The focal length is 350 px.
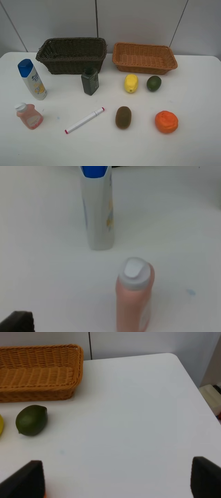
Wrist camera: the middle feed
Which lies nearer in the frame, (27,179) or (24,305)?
(24,305)

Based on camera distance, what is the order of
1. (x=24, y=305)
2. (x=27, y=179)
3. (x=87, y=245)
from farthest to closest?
1. (x=27, y=179)
2. (x=87, y=245)
3. (x=24, y=305)

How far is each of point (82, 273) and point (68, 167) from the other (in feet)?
0.612

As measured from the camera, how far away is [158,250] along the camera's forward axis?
0.446 metres

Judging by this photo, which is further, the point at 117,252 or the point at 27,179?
the point at 27,179

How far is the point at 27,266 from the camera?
43.8 centimetres

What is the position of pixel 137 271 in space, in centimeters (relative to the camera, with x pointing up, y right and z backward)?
(-1.9, 2.3, -29.8)

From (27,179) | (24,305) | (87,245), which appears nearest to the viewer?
(24,305)

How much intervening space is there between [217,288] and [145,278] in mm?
151

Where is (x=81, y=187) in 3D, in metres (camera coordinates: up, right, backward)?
(0.064, -0.030, -0.364)

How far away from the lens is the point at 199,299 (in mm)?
408

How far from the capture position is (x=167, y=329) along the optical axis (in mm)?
389

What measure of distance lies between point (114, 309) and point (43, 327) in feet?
0.266

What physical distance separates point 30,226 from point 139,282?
8.81 inches

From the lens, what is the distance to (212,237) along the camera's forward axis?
0.456m

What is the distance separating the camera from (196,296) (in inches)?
16.15

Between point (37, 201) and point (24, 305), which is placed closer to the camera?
point (24, 305)

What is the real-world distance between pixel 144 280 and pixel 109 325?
0.113 meters

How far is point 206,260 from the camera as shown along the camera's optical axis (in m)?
0.437

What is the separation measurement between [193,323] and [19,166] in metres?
0.341

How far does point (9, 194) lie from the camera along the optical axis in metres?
0.502

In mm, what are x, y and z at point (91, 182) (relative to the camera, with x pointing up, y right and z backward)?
(66, -19, -346)

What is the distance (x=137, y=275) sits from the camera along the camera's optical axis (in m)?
0.299
